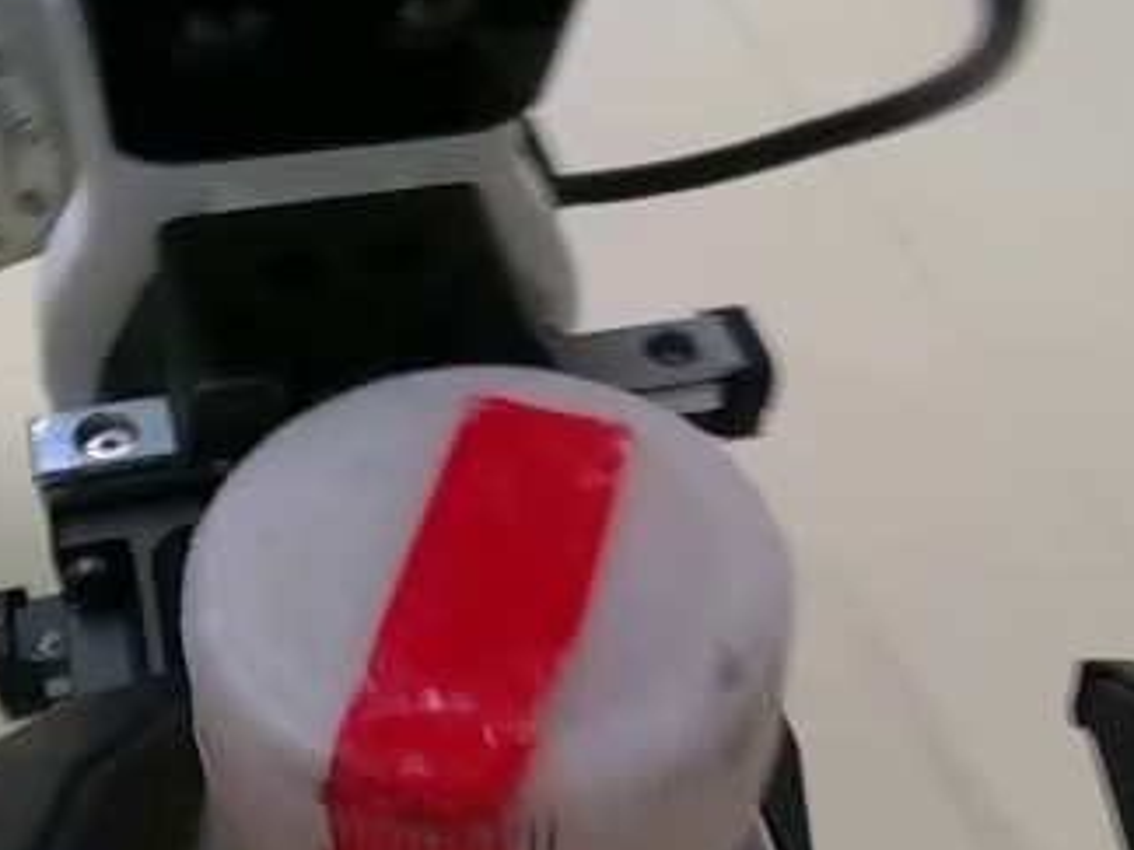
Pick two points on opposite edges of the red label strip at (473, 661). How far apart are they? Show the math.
True span: about 1.1 cm
Edges: (375, 635), (554, 684)
Span in pixels = sqrt((554 - 375)^2 + (684 - 635)^2) = 186 px
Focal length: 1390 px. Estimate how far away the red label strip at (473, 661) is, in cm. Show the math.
Depth = focal length * true span / span in pixels = 1390 * 1.1 / 186 = 8.2 cm
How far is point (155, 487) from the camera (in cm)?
13.4
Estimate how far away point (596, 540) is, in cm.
8.9
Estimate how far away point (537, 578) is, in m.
0.09
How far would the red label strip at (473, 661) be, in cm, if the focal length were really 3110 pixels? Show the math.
Depth = focal length * true span / span in pixels = 3110 * 1.1 / 186 = 18.4 cm
